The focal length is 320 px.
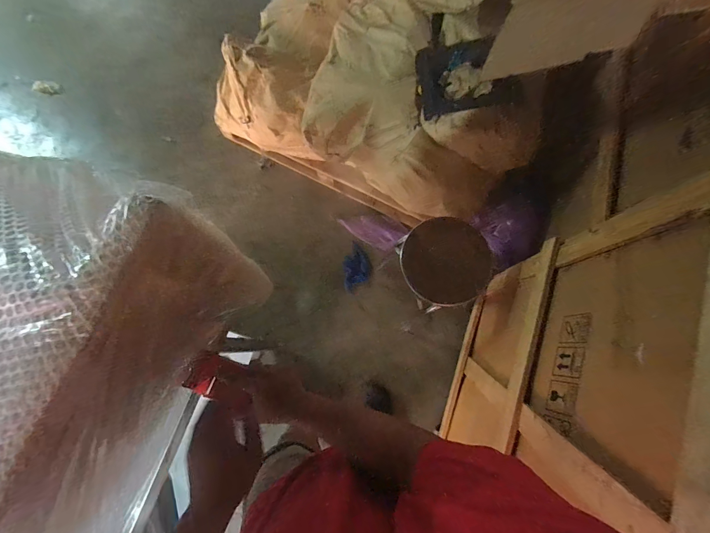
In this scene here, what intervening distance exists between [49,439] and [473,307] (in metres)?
1.287

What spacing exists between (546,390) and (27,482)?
2.753ft

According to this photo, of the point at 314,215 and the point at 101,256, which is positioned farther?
the point at 314,215

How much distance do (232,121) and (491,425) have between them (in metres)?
1.424

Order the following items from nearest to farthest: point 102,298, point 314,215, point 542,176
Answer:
point 102,298 → point 542,176 → point 314,215

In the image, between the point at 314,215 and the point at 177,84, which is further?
the point at 177,84

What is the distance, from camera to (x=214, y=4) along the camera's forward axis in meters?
1.797

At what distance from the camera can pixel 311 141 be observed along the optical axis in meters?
1.130

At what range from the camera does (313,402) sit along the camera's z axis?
4.240 feet

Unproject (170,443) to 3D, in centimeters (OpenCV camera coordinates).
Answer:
(-34.9, 33.4, 61.3)

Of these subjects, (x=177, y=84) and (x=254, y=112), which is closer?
(x=254, y=112)

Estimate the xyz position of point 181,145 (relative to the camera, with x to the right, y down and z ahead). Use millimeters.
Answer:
(-871, -606, 1632)

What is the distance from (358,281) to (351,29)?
3.191 feet

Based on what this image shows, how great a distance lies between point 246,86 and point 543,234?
1.237 metres

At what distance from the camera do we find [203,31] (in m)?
1.779

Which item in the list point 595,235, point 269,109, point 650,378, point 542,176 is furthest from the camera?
point 269,109

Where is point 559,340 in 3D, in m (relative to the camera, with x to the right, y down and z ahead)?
(0.475, 0.172, 0.754)

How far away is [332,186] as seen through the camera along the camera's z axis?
1478 millimetres

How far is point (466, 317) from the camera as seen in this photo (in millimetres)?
1329

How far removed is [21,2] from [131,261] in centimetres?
268.5

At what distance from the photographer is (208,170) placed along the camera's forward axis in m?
1.596

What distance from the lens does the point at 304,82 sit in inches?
50.34

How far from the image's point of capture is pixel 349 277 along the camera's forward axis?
4.712 ft
